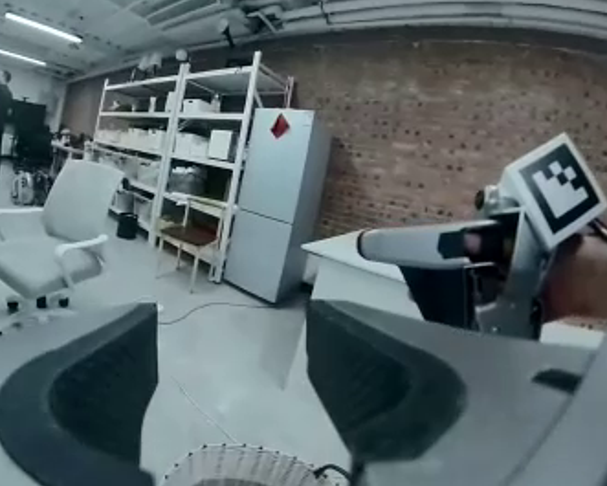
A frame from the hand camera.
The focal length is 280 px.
Q1. Which is the more faraway one, the spot at column 226, row 298 or the spot at column 120, row 241? Use a full sentence.
A1. Between the spot at column 226, row 298 and the spot at column 120, row 241, the more distant from the lens is the spot at column 120, row 241.

Q2. What's the depth of the brick wall at column 450, row 125 in this frame? A rough figure will do. Use a full sentence.
A2. In this image, the depth of the brick wall at column 450, row 125 is roughly 2.1m.

Q3. Tell me if the spot at column 296, row 312 is beyond 1m from the camera. True or false?
A3. true

Q4. What's the camera depth reading for the spot at column 424, row 112? A rough figure will do. Use a full sentence.
A4. The camera is separated from the spot at column 424, row 112 by 2.1m.

Q5. For this image, determine the depth of the spot at column 261, row 123. A rough figure will do. Use a full sentence.
A5. In camera coordinates, the spot at column 261, row 123 has a depth of 2.0m.

Q6. Looking at this photo, what's the depth of the spot at column 281, row 176? A rough figure will do. Use a full sentence.
A6. The range from the camera to the spot at column 281, row 176 is 2.0m.

Q7. Now find how far the brick wall at column 450, row 125 is from the spot at column 120, row 241. A rough figure will do. Use a full sentence.
A7. The estimated distance from the brick wall at column 450, row 125 to the spot at column 120, row 241 is 3.3m.

